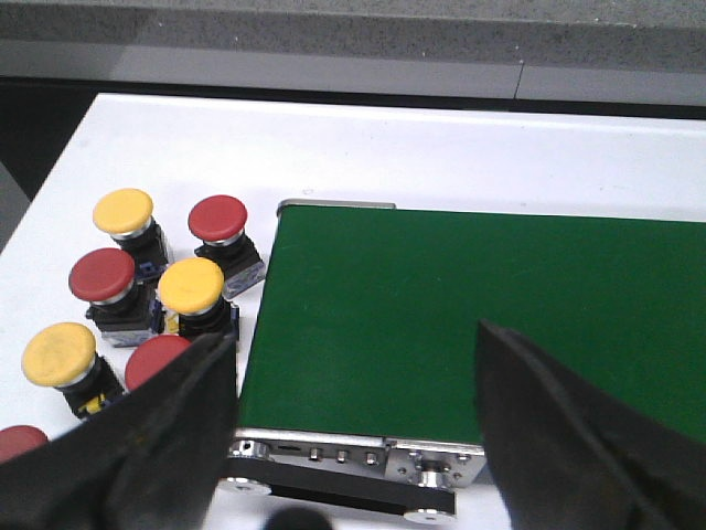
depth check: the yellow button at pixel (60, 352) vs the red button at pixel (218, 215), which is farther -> The red button is further.
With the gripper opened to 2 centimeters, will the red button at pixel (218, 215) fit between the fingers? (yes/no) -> No.
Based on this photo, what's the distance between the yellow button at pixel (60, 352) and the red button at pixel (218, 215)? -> About 12.0 centimeters, straight-line.
